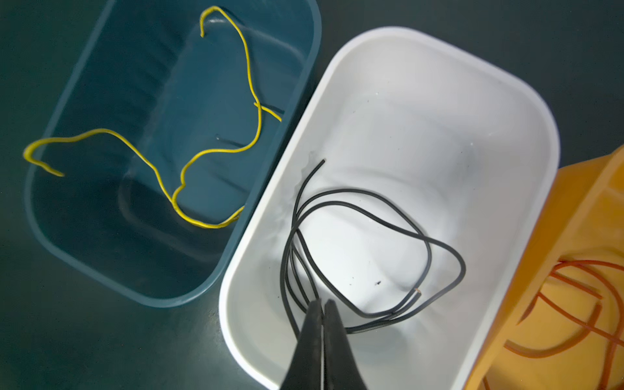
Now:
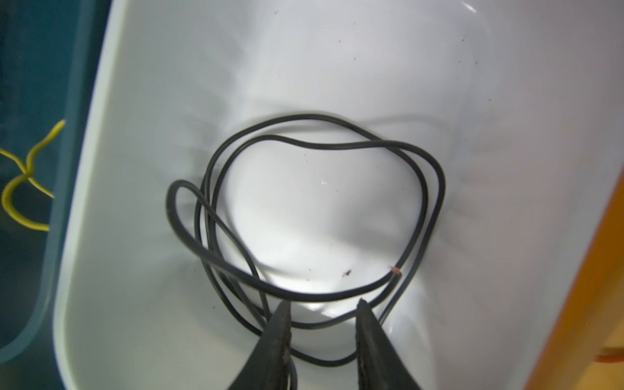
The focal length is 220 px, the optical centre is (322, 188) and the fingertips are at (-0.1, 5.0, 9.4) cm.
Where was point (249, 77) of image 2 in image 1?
[330, 148]
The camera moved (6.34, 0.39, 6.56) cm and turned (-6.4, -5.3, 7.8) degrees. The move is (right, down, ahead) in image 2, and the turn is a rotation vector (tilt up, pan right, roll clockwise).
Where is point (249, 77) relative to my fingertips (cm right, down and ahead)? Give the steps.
Match in image 1: (330, 148)
Lens distortion: small
Corrected for the turn = (330, 148) rotated by (6.4, 5.3, -7.8) degrees = (344, 120)
Parallax in x = 344 - 249 = 95 px
Pixels from centre = 344 - 322 = 22 px
Depth = (focal length * move right - pixels from centre * move ahead) / parallax = (220 * 6.34 - 22 * 6.56) / 95 = (1394.8 - 144.32) / 95 = 1250.48 / 95 = 13.2 cm
Right of the camera: about -4.5 cm
Down from the camera: about -6.3 cm
Offset = (right, down, depth) - fingertips = (-4.5, -6.3, 13.2) - (-0.1, 5.0, 9.4) = (-4.4, -11.3, 3.8) cm
Between the fingers? no
